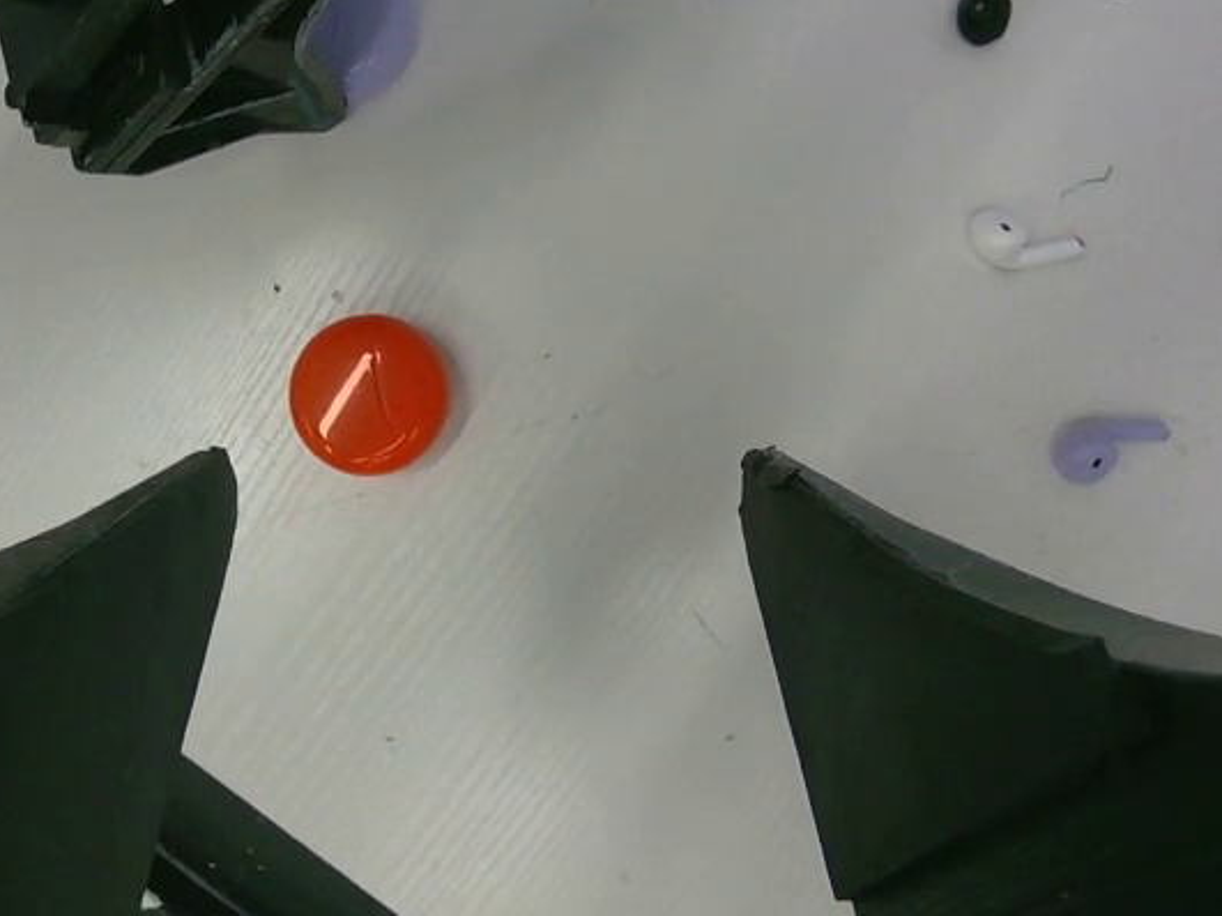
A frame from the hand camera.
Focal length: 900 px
- Give your best guess for how wide the orange disc is.
a: 4.8 cm
b: 2.6 cm
c: 9.0 cm
d: 1.4 cm
- a
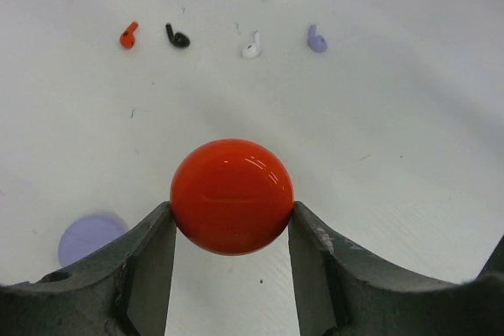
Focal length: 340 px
- Give your best guess for how wide the red disc is.
a: 3.1 cm
b: 4.6 cm
- b
